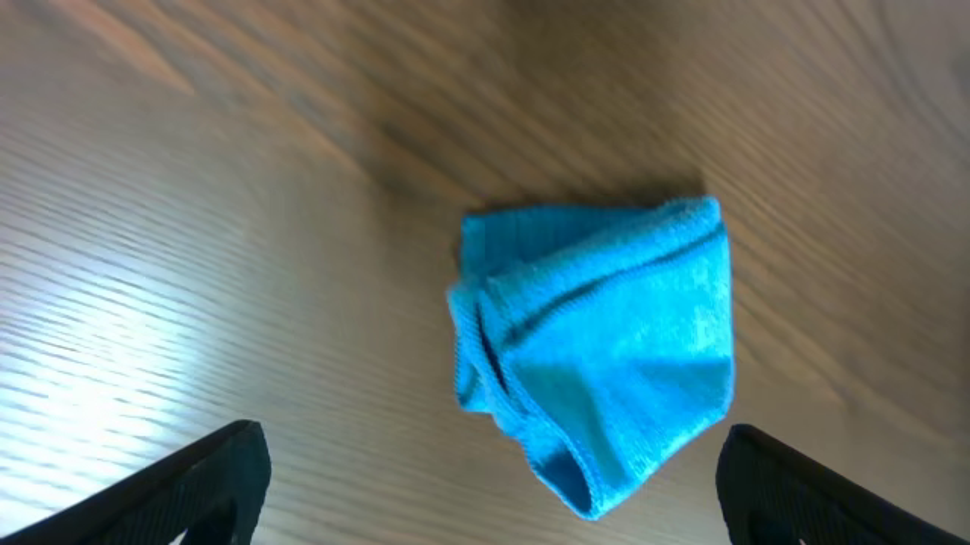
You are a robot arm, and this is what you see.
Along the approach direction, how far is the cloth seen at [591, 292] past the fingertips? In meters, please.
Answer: 0.115 m.
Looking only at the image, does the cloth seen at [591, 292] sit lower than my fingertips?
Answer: No.
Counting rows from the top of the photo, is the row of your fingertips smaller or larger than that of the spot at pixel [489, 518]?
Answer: Smaller.
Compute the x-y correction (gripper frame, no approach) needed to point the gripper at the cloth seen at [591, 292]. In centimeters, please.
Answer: 4.4 cm to the right and 2.8 cm down.
